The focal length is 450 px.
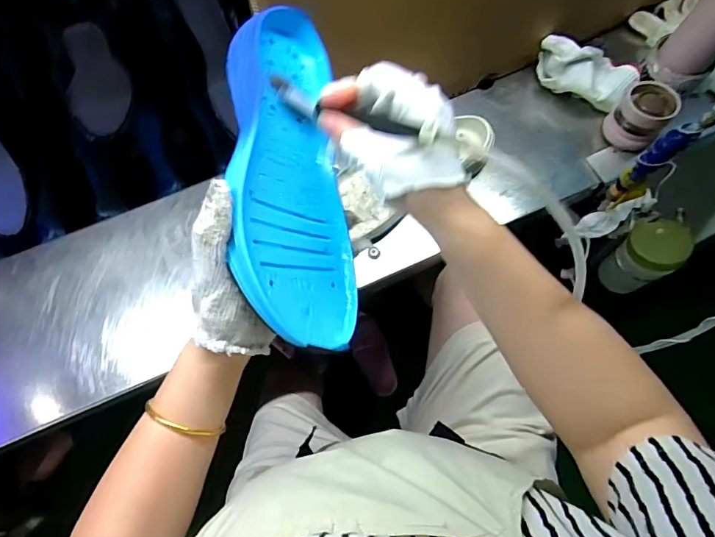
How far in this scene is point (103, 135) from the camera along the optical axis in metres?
0.60

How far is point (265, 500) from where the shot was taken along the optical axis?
0.900 ft

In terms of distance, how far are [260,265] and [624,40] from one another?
2.476 ft

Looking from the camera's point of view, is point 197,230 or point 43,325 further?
point 43,325

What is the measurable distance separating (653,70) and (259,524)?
0.76m

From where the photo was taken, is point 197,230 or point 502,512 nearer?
point 502,512

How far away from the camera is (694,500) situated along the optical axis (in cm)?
23.9

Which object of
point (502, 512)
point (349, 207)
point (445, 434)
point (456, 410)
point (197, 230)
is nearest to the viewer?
point (502, 512)

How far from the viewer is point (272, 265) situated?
1.033ft

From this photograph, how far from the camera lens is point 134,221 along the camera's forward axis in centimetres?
61.6

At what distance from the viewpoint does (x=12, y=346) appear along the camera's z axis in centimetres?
56.5

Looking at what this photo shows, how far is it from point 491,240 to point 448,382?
30.0cm

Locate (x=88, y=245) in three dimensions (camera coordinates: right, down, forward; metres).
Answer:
(-0.369, -0.032, 0.603)

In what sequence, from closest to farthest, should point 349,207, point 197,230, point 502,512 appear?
1. point 502,512
2. point 197,230
3. point 349,207

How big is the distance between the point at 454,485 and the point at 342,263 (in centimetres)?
17.1

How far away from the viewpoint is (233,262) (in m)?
0.30

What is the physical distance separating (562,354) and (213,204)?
0.824 feet

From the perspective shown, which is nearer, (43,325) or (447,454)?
(447,454)

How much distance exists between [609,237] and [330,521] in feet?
2.01

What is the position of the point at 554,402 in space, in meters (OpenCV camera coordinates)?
(0.138, 0.095, 0.328)

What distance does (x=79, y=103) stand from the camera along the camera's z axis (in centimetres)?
60.9

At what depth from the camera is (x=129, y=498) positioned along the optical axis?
30.0 cm

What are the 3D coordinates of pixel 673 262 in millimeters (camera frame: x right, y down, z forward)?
(440, -8, 662)
